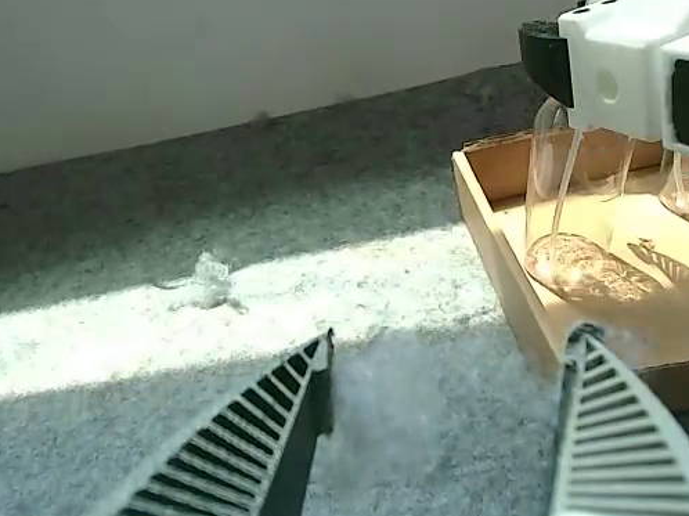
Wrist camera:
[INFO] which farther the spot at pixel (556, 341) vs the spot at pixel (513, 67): The spot at pixel (513, 67)
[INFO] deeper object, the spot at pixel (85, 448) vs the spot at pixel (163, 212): The spot at pixel (163, 212)
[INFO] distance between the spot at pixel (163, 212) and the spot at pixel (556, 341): 10.4 inches
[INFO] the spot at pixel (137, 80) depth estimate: 17.0 inches
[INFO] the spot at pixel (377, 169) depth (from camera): 15.6 inches
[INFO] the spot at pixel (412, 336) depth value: 11.8 inches
